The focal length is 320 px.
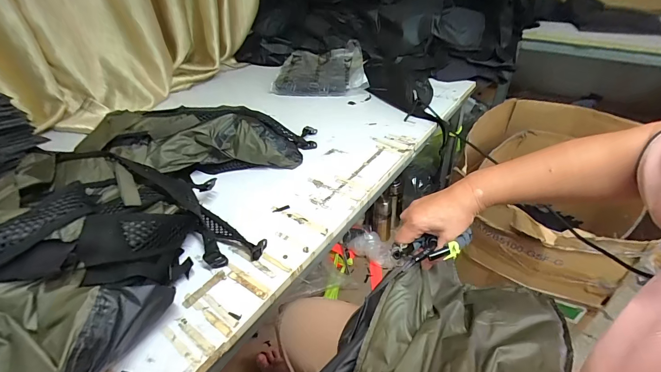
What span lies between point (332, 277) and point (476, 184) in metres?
0.711

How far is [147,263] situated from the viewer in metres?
0.412

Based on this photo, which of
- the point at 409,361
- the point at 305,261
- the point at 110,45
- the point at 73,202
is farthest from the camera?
the point at 110,45

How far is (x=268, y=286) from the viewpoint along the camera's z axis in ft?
1.498

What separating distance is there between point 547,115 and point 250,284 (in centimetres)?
127.3

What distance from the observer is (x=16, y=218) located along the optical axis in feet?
1.157

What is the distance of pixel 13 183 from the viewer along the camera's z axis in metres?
0.440

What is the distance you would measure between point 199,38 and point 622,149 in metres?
1.020

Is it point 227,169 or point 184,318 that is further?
point 227,169

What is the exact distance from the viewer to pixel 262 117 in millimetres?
671

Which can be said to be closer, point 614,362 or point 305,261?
point 614,362

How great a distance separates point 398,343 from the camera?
365 millimetres

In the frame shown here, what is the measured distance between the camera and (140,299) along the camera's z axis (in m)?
0.359

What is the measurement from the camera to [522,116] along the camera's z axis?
47.98 inches

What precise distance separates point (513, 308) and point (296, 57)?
86.7cm

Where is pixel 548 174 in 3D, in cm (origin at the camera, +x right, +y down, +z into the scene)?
(26.1, -1.4, 38.6)

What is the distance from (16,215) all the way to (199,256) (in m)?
0.220

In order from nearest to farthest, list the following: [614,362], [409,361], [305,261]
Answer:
[614,362]
[409,361]
[305,261]

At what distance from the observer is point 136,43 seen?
0.853 m

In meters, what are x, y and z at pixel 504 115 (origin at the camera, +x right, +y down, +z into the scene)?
(0.650, -0.265, 1.203)

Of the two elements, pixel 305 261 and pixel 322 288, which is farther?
pixel 322 288

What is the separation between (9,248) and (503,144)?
1260 millimetres

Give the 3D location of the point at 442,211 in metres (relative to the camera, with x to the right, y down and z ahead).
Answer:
(0.147, 0.033, 0.423)
